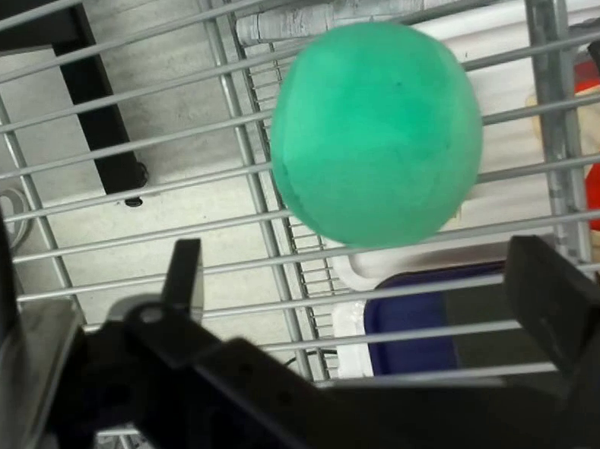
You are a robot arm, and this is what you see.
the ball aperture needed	0.062 m
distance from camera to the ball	0.154 m
